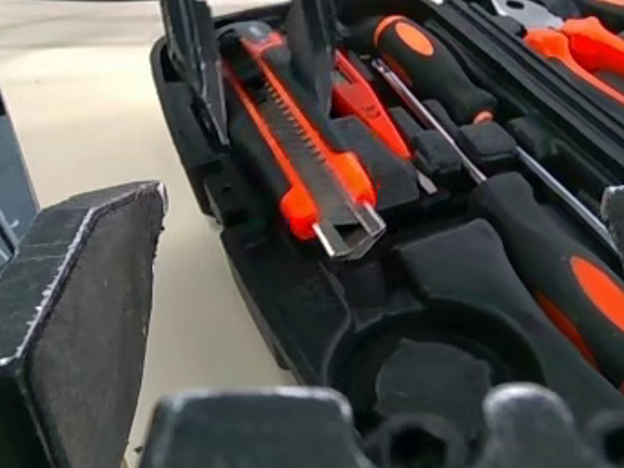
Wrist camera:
Question: Next: the surface at (x=229, y=158) or the surface at (x=505, y=354), which is closer to the camera?
Answer: The surface at (x=505, y=354) sits closer.

Question: Can you estimate how far the surface at (x=597, y=156) is from the surface at (x=229, y=158)? Report lengths in centimetres.
Answer: The distance is about 13.4 cm.

Question: which of the surface at (x=512, y=421) and the surface at (x=459, y=314) does the camera see from farther away
Answer: The surface at (x=459, y=314), I'd say.

Question: Which lies at a shorter distance from the camera: the surface at (x=597, y=156) or the surface at (x=35, y=156)?
Answer: The surface at (x=597, y=156), by the look of it.

